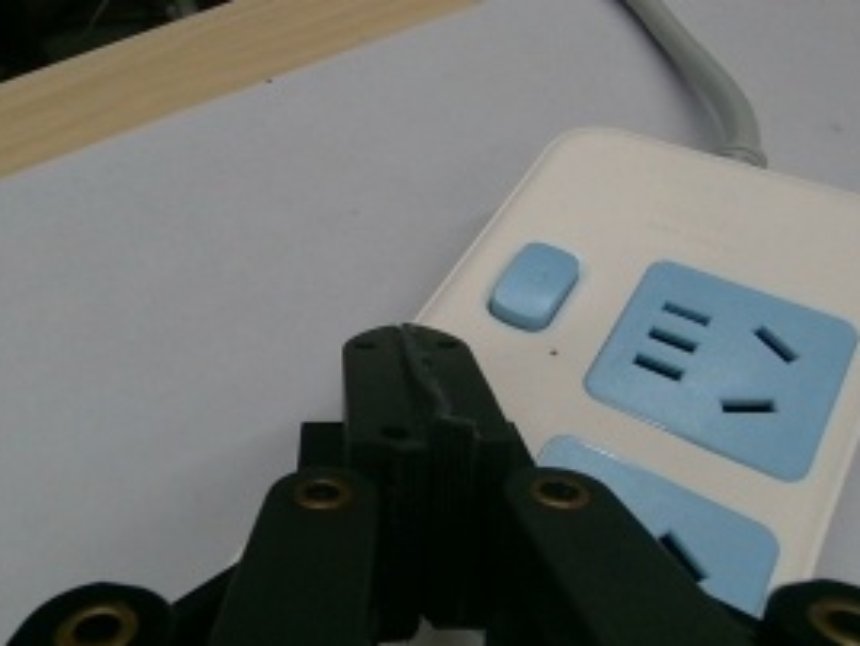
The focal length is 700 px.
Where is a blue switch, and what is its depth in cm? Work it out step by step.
Position in the image: (535, 286)
Opposite edges: (505, 267), (561, 304)
Size in the image = √((561 − 505)² + (304 − 267)²) = 67 px
True size ≈ 1.2 cm
Depth = focal length × true size ÷ size in the image = 700 × 1.2 ÷ 67 = 12.5 cm
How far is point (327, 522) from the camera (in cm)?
6.8
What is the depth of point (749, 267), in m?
0.122
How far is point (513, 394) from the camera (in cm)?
11.3
